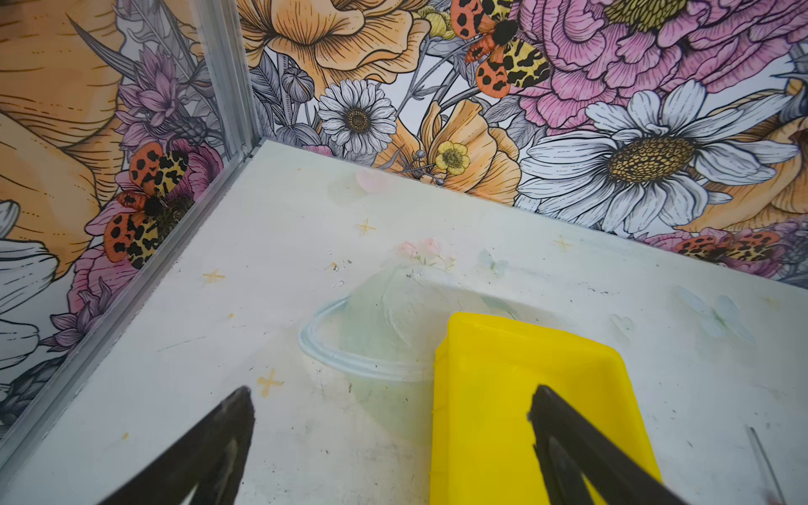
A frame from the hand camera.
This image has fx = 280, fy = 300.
Would moving the gripper 8.4 cm in its pointing direction leave it still before the yellow bin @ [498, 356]? Answer yes or no.
Answer:
Yes.
By how much, and which way, is the yellow bin off to the side of the gripper? Reply in plain English.
Answer:
Roughly 11.7 cm right.
